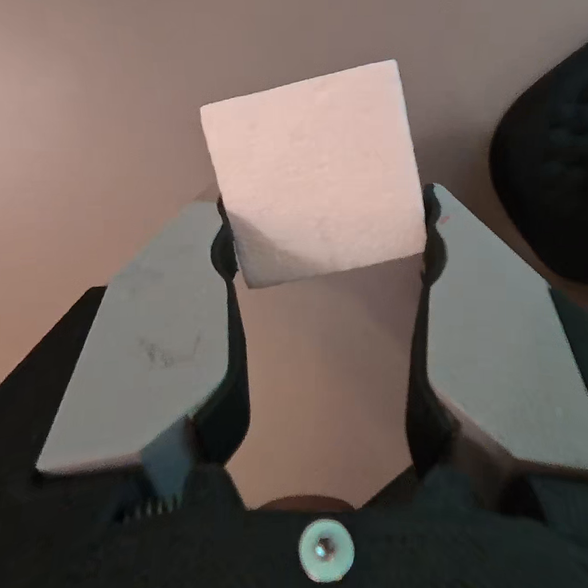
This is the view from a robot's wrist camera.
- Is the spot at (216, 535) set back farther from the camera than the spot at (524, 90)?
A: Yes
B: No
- B: No
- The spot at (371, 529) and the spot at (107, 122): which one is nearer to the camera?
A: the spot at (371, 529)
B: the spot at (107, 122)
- A: the spot at (371, 529)
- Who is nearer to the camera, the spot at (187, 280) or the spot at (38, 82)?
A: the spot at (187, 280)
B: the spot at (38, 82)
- A: the spot at (187, 280)
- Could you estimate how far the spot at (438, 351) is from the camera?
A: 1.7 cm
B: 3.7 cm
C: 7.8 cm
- C: 7.8 cm
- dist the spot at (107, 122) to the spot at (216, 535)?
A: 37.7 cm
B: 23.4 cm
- B: 23.4 cm
